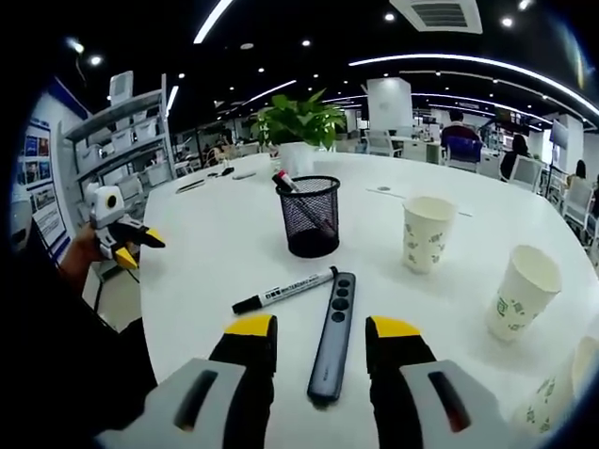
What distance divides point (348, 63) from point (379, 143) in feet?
7.64

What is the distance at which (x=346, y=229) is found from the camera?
344 millimetres

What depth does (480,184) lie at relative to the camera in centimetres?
50.1

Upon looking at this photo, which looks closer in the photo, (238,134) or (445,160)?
(445,160)

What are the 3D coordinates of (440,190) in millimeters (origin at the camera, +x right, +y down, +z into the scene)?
(410, -104, 471)

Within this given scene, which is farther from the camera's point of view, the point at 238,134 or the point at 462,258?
the point at 238,134

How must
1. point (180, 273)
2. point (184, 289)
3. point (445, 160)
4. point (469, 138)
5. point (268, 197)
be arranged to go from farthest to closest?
point (445, 160) → point (469, 138) → point (268, 197) → point (180, 273) → point (184, 289)

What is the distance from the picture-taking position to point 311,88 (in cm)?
486.3

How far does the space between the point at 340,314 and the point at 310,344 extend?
0.04 m

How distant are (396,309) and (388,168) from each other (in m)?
0.69

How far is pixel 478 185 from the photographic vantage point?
0.49m

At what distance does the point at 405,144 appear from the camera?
8.301ft

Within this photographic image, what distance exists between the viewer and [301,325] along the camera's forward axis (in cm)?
18.3

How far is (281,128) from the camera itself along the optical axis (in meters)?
0.66

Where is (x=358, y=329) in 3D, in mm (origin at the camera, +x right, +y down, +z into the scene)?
(55, 102, 167)

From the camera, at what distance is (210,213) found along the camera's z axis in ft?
1.69

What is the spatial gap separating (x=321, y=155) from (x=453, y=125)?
1.99 meters

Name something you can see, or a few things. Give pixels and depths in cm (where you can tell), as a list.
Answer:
- potted plant (298,126)
- whiteboard marker (285,292): 21.4 cm
- round white table (215,244): 35.5 cm
- red-capped marker (283,177): 27.6 cm
- black mesh pen holder (310,216)
- dark grey laser pointer (332,333): 15.4 cm
